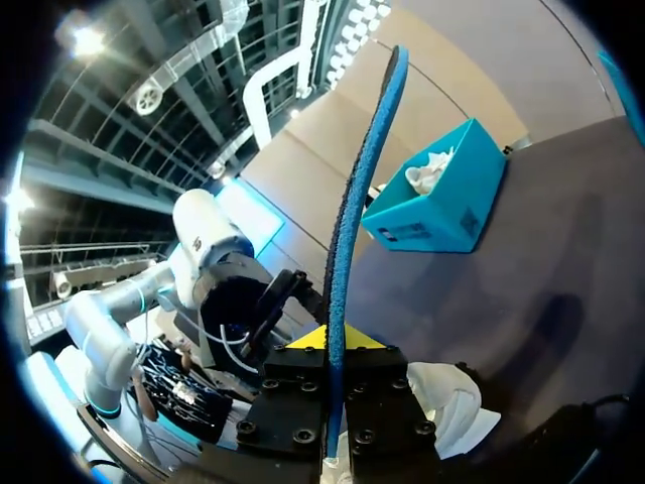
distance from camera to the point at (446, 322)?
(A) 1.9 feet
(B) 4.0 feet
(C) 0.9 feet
C

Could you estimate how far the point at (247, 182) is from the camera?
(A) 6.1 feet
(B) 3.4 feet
A

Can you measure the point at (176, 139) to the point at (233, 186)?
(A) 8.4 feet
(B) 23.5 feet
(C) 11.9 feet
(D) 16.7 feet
C

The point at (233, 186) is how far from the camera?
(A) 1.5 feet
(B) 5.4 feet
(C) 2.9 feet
B

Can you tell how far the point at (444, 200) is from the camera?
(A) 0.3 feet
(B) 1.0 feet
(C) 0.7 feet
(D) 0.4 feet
B

